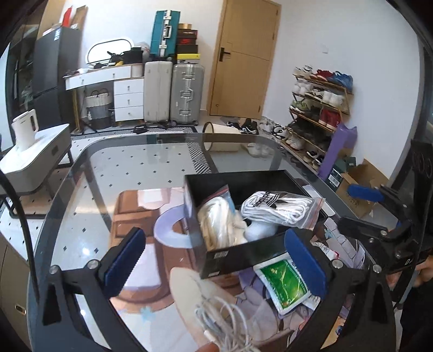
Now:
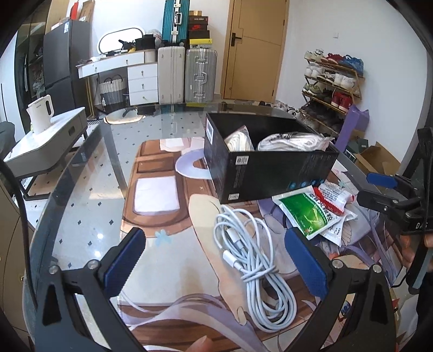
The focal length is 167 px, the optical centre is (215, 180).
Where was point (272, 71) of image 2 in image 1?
[259, 87]
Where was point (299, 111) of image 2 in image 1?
[286, 129]
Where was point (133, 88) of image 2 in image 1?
[119, 103]
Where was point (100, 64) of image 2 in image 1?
[87, 77]
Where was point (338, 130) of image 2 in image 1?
[325, 148]
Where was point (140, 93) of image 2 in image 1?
[125, 109]
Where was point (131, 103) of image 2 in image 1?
[116, 119]
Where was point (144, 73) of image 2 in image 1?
[130, 88]
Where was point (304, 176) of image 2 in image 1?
hidden
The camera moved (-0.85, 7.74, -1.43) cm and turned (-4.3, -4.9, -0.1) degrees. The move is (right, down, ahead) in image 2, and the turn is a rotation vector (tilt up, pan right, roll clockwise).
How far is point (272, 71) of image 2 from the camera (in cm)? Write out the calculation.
Same point in image 1: (259, 87)
Lens distortion: too large to triangulate
Estimated depth: about 207.4 cm
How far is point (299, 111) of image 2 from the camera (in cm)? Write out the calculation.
Same point in image 1: (286, 129)
Lens distortion: too large to triangulate
Estimated depth: about 170.3 cm
